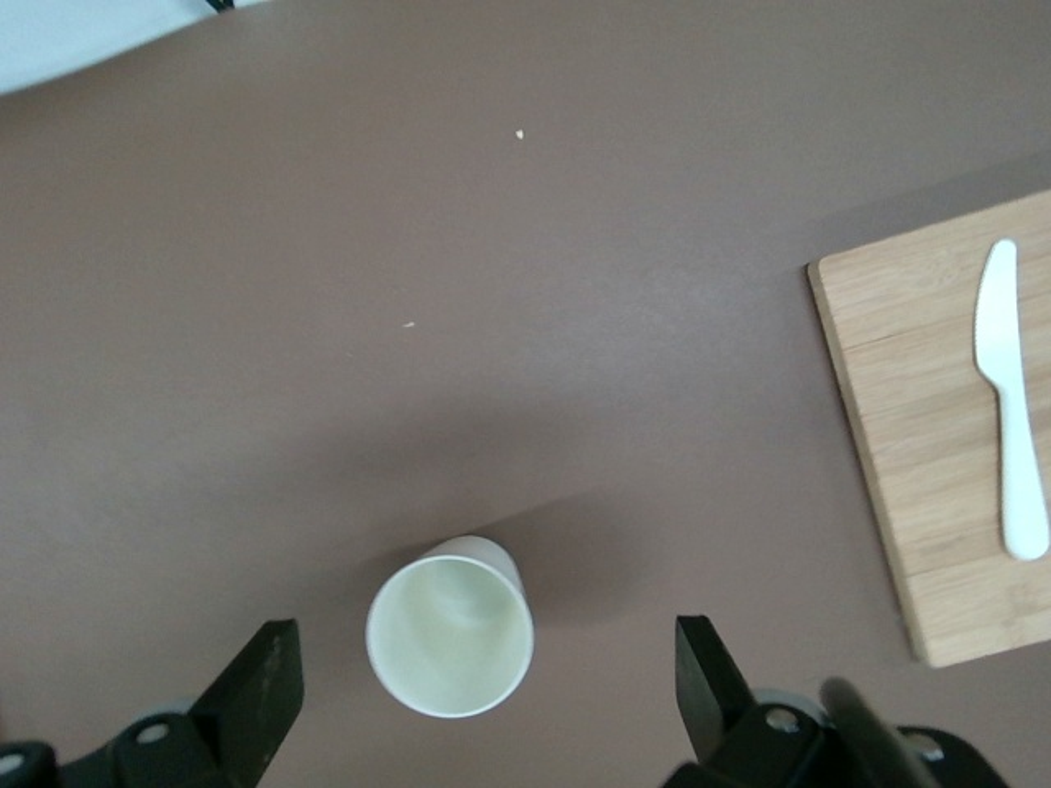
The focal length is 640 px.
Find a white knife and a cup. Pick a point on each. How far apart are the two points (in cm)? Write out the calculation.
White knife: at (1010, 411), depth ~ 34.0 cm
Cup: at (450, 636), depth ~ 35.5 cm
Offset in the image plane ~ 32.9 cm
Depth offset = 35.5 - 34.0 = 1.5 cm
Straight-line distance = sqrt(offset in the image plane**2 + depth offset**2) = sqrt(32.9**2 + 1.5**2) = 32.9 cm
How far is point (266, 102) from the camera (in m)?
0.371
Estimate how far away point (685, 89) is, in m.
0.362
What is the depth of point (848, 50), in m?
0.358
